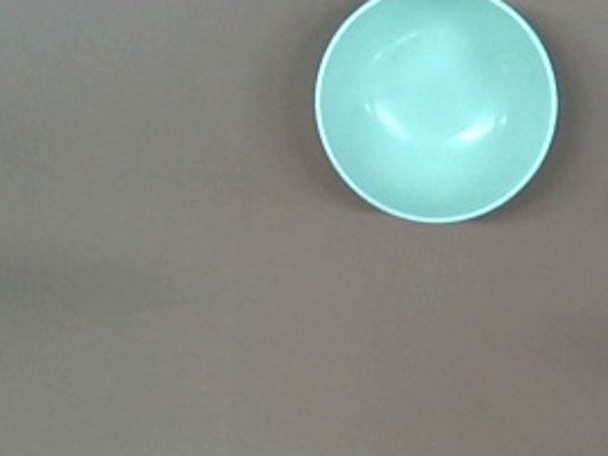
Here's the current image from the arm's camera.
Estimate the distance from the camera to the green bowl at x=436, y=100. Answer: The image puts the green bowl at x=436, y=100 at a depth of 21.1 inches.
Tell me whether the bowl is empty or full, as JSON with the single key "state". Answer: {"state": "empty"}
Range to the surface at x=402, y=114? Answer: The camera sees the surface at x=402, y=114 at a depth of 21.2 inches.
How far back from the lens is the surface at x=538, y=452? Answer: Relative to the camera, the surface at x=538, y=452 sits at a depth of 23.3 inches.
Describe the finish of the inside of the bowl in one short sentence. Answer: It is smooth and glossy, with bright reflections of light.
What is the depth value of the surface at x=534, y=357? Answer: The range from the camera to the surface at x=534, y=357 is 22.6 inches.
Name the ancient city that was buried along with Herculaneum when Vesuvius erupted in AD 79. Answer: Pompeii
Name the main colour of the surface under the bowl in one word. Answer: Grey
